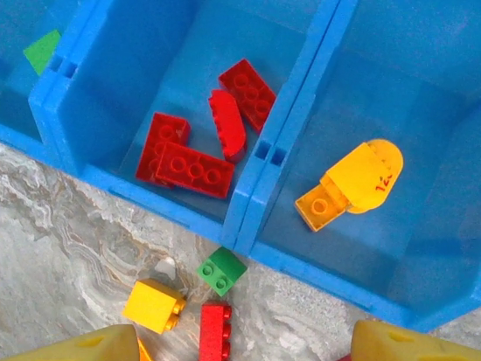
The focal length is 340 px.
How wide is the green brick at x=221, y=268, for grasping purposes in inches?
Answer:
Around 1.4 in.
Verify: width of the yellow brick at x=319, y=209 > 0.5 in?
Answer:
Yes.
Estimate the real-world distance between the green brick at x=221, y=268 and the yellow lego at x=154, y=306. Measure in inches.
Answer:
Around 2.5 in.
